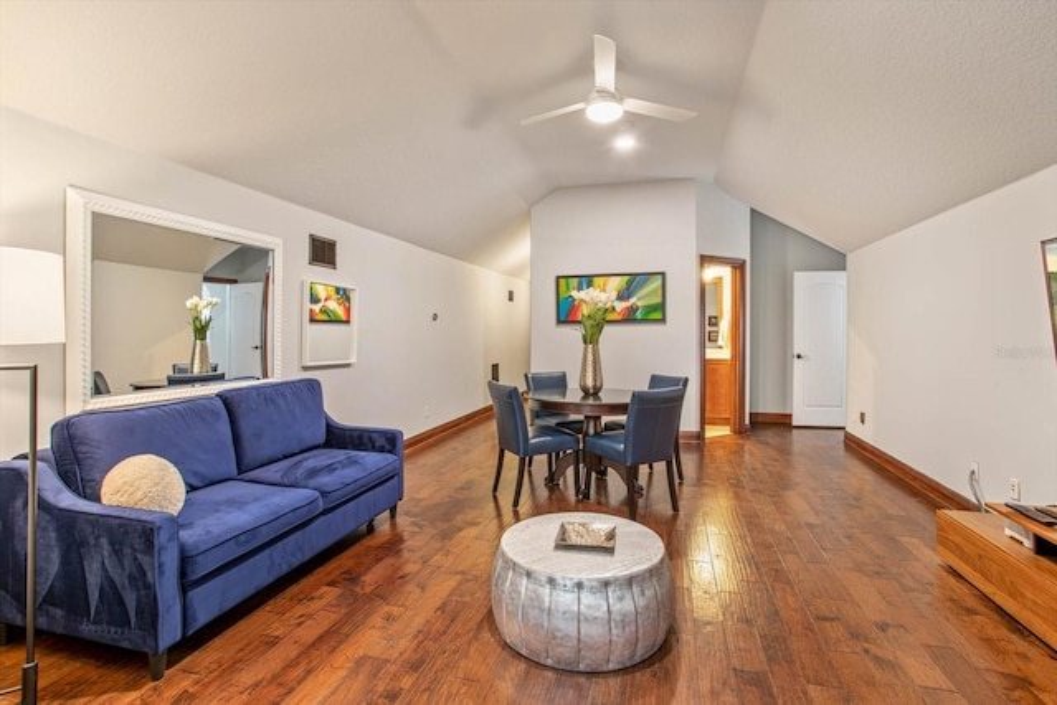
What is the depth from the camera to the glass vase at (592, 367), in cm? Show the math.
Edge pixels: (591, 344), (591, 397)
True size parallel to the image plane ≈ 41.5 cm
Apparent size = 397 - 344 = 53 px
Focal length ≈ 540 px
Distance = focal length × true size / apparent size = 540 × 41.5 / 53 = 422.8 cm
